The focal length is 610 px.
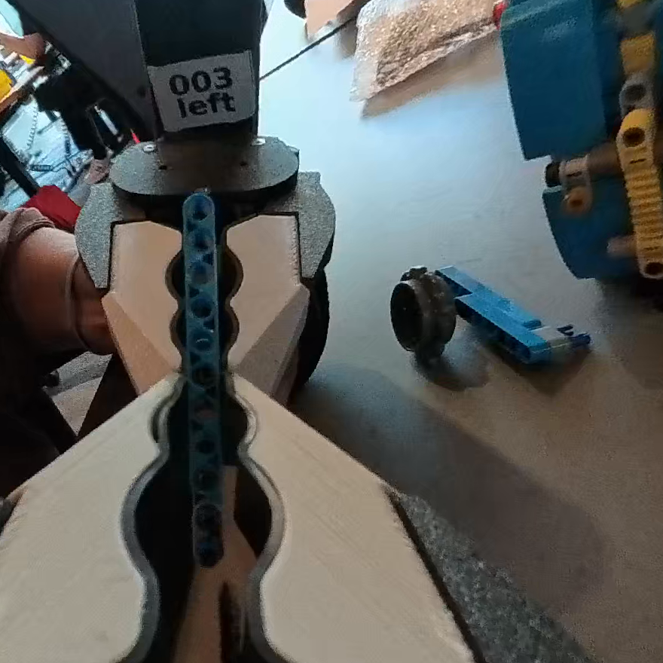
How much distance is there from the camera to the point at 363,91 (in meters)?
0.54

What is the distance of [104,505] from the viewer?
0.279 feet

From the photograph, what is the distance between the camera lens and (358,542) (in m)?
0.09

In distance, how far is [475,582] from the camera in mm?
81

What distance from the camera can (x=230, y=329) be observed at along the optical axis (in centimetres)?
18.0

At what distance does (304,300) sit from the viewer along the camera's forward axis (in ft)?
0.63

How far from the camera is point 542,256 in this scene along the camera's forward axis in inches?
12.13

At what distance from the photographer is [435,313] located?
269mm

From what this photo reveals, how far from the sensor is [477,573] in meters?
0.08
